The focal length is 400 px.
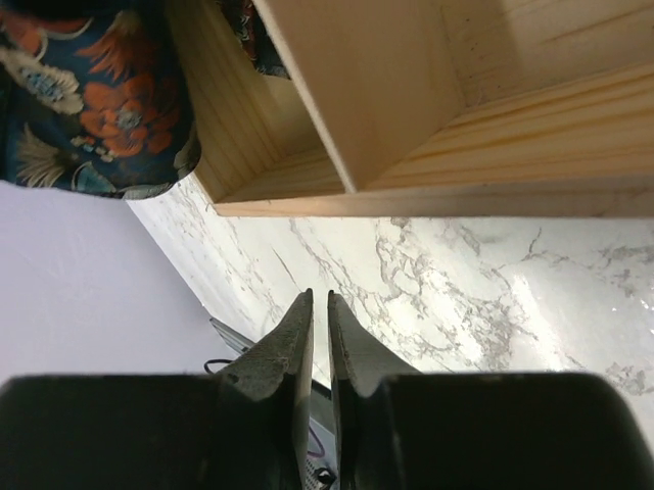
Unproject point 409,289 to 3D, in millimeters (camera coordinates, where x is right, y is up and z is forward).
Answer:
(42, -22, 200)

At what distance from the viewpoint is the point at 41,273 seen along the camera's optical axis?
764 mm

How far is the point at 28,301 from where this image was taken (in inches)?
29.67

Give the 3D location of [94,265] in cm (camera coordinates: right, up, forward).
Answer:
(-47.2, -4.1, 81.2)

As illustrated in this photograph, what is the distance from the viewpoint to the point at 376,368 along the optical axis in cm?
8.0

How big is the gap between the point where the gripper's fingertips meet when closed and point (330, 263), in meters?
0.10

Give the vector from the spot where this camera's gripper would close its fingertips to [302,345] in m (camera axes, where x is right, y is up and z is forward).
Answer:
(-0.004, -0.005, -0.046)

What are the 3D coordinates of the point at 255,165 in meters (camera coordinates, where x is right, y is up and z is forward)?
(-0.033, 0.038, 0.191)

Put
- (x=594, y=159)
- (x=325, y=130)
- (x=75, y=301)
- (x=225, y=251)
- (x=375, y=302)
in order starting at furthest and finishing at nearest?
(x=75, y=301) → (x=225, y=251) → (x=375, y=302) → (x=325, y=130) → (x=594, y=159)

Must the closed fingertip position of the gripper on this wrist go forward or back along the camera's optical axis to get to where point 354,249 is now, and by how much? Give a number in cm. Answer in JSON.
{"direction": "forward", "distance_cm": 6.8}

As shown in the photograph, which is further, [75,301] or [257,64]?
[75,301]

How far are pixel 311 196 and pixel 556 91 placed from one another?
2.46 inches

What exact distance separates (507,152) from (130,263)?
899mm

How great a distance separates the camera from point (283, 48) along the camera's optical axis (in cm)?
8.1

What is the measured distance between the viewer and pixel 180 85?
0.424 ft

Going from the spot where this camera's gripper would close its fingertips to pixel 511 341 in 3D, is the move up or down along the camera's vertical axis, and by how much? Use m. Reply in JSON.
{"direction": "down", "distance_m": 0.019}

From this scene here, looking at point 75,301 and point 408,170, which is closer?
point 408,170

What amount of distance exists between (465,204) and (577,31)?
0.154ft

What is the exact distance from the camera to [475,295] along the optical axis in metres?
0.16

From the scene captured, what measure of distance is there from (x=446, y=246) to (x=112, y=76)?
0.416ft

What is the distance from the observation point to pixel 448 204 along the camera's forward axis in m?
0.07

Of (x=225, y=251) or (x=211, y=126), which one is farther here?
(x=225, y=251)

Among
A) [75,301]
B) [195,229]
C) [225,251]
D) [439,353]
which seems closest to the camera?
[439,353]

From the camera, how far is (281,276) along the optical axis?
0.34 meters

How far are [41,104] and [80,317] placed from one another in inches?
32.33

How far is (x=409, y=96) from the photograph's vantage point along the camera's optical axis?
98 mm
